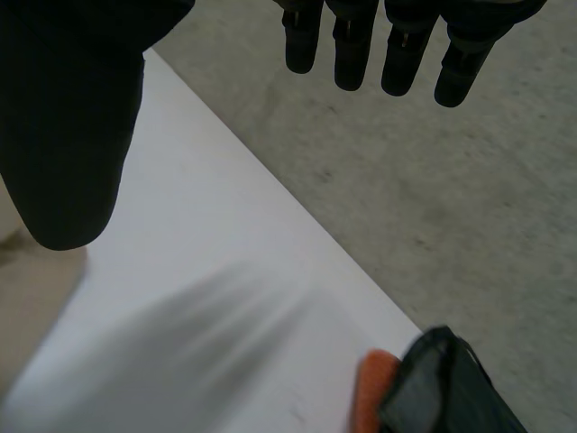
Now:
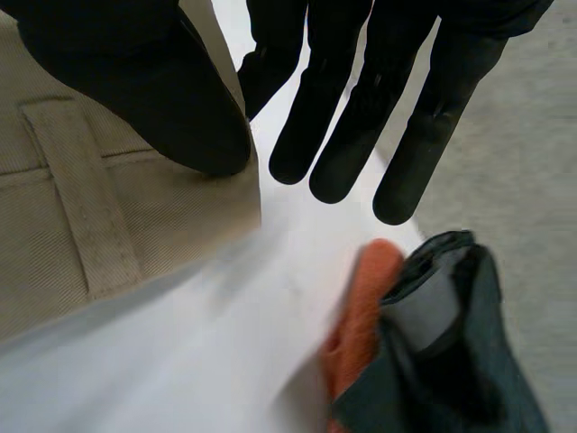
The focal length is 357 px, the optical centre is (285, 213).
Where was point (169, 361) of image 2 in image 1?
out of view
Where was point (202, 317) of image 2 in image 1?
out of view
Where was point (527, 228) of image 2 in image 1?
[518, 305]
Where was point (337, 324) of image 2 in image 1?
out of view
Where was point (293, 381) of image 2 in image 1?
out of view
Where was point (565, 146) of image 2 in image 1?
[516, 227]
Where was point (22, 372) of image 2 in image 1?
out of view
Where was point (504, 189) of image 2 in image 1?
[482, 275]
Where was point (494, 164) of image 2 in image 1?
[464, 255]
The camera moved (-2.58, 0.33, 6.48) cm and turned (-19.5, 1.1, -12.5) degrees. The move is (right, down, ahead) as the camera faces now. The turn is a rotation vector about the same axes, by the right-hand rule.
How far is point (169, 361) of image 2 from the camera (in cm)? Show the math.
Same point in image 1: out of view, so can't triangulate
Estimated depth ≈ 17.1 cm
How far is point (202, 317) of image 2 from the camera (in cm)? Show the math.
Same point in image 1: out of view, so can't triangulate
Estimated depth ≈ 19.5 cm
